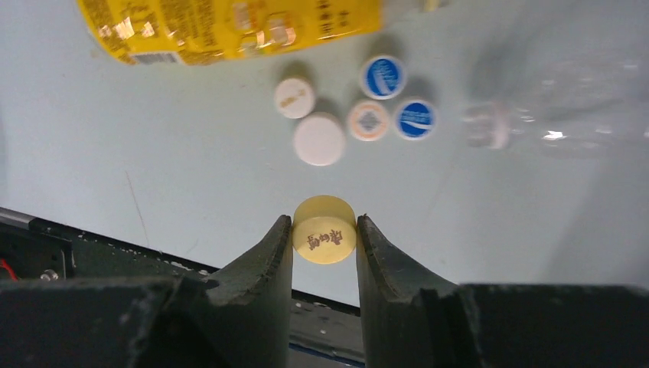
[INFO] depth of the surface at (403, 146): 25.3 centimetres
[INFO] depth margin the surface at (11, 132) over the surface at (490, 325): 25.0 centimetres
[INFO] estimated depth of the surface at (30, 179): 29.8 centimetres
